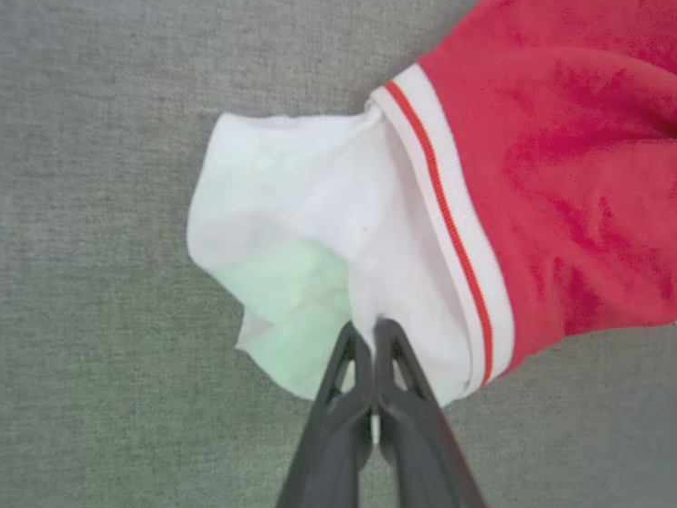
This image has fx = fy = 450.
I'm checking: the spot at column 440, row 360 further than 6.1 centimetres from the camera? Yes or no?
Yes

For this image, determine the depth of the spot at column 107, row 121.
12.7 centimetres

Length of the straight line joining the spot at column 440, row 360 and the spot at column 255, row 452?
6.3 centimetres

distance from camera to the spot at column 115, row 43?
12.8 centimetres

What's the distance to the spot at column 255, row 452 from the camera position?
13.6 centimetres

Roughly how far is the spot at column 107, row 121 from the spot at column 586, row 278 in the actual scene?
15.3 centimetres

